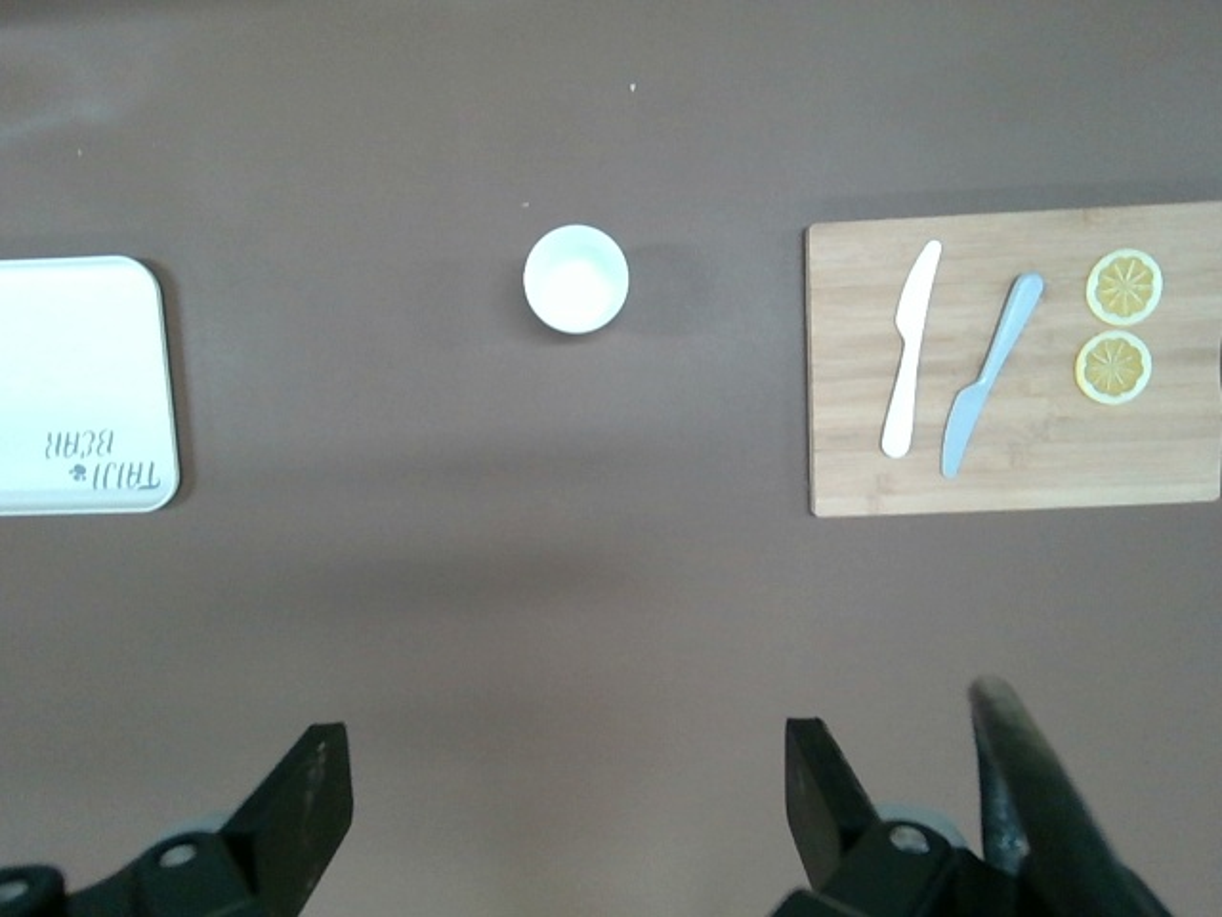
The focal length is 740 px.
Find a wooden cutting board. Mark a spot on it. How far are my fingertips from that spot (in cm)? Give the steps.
Where the fingertips would meet: at (566, 730), depth ≈ 16.4 cm
Wooden cutting board: at (1045, 447), depth ≈ 60.0 cm
Forward = object depth - fingertip depth = 60.0 - 16.4 = 43.6 cm
Right of the fingertips ≈ 36.2 cm
Down from the fingertips ≈ -7.1 cm
Straight-line distance = √(forward² + right² + down²) = √(43.6² + 36.2² + (-7.1)²) = 57.1 cm
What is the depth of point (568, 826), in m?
0.673
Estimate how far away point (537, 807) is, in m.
0.673
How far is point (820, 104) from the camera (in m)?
0.589
